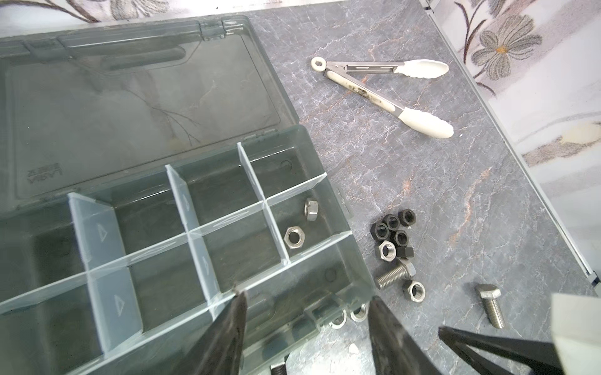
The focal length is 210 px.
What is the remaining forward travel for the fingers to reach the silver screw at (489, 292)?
Something like 0.126m.
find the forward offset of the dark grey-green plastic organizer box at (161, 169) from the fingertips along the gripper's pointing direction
Close to 0.134m.
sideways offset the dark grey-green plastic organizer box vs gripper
I'd say 0.143m to the left.
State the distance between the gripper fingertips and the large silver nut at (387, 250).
I'd put it at 0.221m.
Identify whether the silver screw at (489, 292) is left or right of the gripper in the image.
Right, that's it.
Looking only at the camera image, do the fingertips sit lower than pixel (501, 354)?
No.
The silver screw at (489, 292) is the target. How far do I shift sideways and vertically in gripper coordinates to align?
The alignment correction needed for the silver screw at (489, 292) in the tool frame is 0.247m to the right and 0.159m down.
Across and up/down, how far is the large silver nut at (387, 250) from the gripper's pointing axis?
Move the gripper 0.110m to the right and 0.113m down.
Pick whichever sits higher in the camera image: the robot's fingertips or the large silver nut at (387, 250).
In the camera image, the large silver nut at (387, 250) appears higher than the robot's fingertips.
